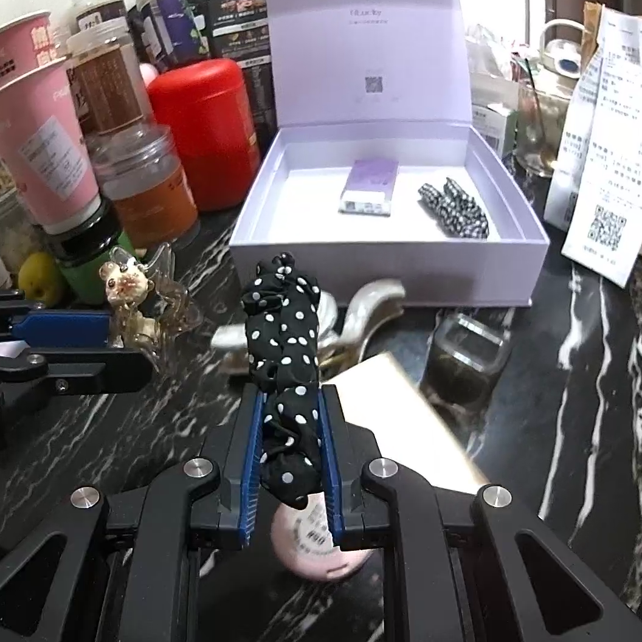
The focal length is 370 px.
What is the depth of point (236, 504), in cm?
7.1
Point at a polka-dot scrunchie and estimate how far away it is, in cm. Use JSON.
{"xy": [279, 301], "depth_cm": 14.1}
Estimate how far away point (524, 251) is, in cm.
21.2
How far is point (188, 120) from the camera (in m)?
0.32
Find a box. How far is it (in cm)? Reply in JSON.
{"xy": [363, 5], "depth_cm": 31.8}
